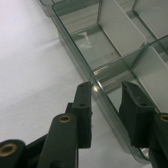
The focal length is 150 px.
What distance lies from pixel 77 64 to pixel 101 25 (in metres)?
0.05

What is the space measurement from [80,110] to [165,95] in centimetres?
8.2

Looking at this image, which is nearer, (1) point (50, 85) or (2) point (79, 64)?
(2) point (79, 64)

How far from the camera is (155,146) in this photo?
6.2 cm

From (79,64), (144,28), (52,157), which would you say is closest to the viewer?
(52,157)

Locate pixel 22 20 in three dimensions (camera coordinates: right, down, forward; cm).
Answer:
(-6.5, -6.7, 16.5)

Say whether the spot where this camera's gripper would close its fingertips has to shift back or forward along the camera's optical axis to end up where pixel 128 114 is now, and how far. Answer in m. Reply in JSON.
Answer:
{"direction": "back", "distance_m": 0.031}

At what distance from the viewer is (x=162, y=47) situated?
137 mm

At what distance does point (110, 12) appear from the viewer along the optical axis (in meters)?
0.13

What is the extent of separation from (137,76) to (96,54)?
1.83 inches

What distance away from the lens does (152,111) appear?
6.7cm

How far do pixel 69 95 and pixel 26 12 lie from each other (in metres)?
0.11

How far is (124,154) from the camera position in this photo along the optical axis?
121 mm

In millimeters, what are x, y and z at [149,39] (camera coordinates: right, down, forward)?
(73, -49, 163)

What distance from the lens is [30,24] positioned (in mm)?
163

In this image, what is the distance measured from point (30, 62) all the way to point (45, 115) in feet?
0.17

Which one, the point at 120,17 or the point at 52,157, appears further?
the point at 120,17

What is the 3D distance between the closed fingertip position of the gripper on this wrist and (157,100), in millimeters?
51

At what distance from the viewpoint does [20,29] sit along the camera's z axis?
6.31 inches

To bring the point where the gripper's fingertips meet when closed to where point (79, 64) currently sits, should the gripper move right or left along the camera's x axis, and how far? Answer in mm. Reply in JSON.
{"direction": "left", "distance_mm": 21}

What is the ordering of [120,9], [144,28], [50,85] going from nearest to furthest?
[120,9] < [50,85] < [144,28]

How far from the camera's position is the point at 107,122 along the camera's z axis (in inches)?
5.10

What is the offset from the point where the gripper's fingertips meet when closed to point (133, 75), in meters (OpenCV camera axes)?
(0.030, -0.015, 0.033)

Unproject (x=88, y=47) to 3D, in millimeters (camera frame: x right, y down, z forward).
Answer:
(5, -37, 155)

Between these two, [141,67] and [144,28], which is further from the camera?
[144,28]

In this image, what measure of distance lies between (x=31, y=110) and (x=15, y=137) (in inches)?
0.93

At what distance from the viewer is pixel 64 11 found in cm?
13.0
